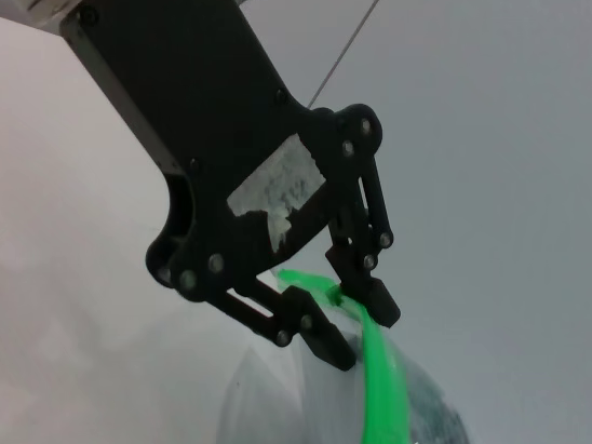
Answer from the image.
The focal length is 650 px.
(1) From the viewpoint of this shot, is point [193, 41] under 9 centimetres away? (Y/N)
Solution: N
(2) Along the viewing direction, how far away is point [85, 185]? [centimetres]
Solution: 48.8 centimetres
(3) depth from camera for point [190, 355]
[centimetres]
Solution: 41.4 centimetres
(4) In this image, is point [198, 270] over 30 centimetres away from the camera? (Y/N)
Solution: N
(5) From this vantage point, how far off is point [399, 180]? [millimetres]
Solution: 496 millimetres
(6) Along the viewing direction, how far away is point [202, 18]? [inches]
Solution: 6.5 inches
